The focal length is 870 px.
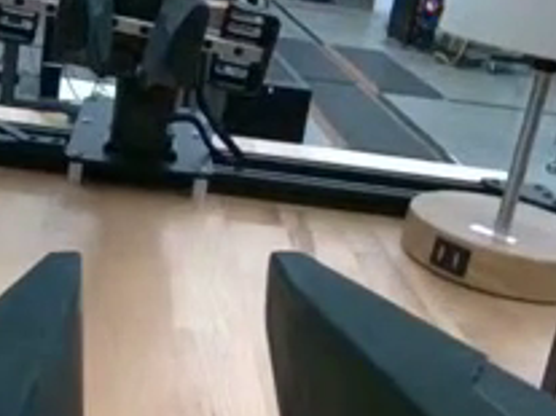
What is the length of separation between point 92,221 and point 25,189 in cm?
7.7

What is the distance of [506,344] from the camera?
1.942 ft

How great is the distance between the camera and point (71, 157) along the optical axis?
0.723 meters

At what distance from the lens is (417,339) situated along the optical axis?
0.087 metres

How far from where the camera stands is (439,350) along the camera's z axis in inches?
3.36

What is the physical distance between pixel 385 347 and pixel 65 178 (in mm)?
674

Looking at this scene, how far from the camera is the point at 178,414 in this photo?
44.2 centimetres

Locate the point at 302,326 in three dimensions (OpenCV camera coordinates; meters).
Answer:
(0.002, 0.013, 0.097)

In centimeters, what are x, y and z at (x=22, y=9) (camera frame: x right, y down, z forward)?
(-19.5, -15.3, 63.8)

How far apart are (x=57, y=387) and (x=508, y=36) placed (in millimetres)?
602

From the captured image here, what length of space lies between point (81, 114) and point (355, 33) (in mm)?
4407

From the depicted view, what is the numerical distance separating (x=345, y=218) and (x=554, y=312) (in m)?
0.181

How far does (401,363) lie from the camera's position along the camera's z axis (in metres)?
0.081

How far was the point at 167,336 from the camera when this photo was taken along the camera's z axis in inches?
20.14

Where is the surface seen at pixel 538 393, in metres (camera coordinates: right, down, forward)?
(0.021, 0.015, 0.078)

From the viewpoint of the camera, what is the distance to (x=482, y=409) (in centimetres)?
7.3

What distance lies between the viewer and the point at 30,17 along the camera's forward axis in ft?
2.100

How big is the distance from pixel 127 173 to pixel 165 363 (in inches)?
11.17
